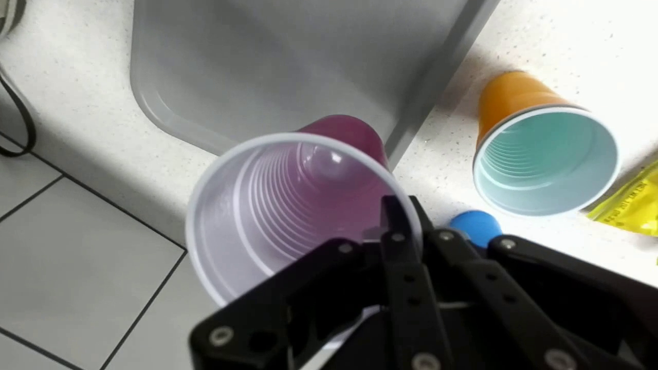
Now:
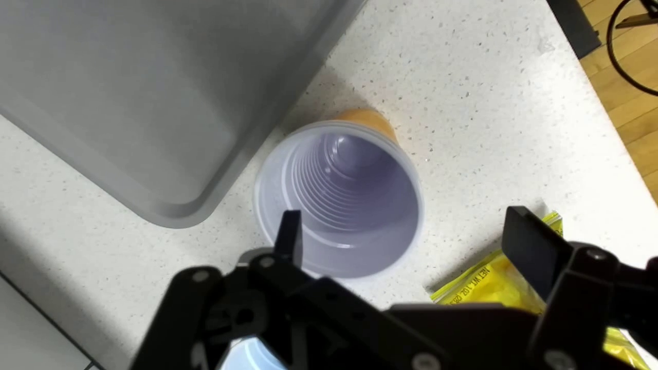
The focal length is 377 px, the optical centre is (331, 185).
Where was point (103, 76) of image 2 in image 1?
[275, 99]
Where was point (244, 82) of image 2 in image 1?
[397, 76]
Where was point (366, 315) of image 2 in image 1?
on the gripper
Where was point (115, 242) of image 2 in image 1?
hidden
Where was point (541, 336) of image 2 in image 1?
on the gripper
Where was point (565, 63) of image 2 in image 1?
out of view
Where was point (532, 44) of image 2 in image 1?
out of view
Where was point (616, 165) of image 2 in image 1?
out of view
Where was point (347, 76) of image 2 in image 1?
[491, 48]
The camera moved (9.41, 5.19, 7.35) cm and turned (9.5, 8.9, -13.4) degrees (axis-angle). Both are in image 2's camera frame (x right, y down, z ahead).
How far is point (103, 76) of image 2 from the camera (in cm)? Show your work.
Same point in image 1: (275, 99)
Lens distortion: small
With the camera's turn undone = (275, 99) rotated by (-9.5, -8.9, 13.4) degrees = (231, 143)
Disparity in x = 231 - 103 = 128 px
Pixels from centre = 231 - 331 = -100 px
Depth = (focal length * move right - pixels from centre * move ahead) / disparity = (377 * 9.41 - (-100) * 7.35) / 128 = (3547.57 - (-735)) / 128 = 4282.57 / 128 = 33.5 cm
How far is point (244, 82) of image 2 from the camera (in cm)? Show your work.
Same point in image 1: (397, 76)
Lens distortion: small
With the camera's turn undone = (397, 76) rotated by (-9.5, -8.9, 13.4) degrees = (352, 153)
Disparity in x = 352 - 244 = 108 px
Pixels from centre = 352 - 331 = 21 px
Depth = (focal length * move right - pixels from centre * move ahead) / disparity = (377 * 9.41 - 21 * 7.35) / 108 = (3547.57 - 154.35) / 108 = 3393.22 / 108 = 31.4 cm
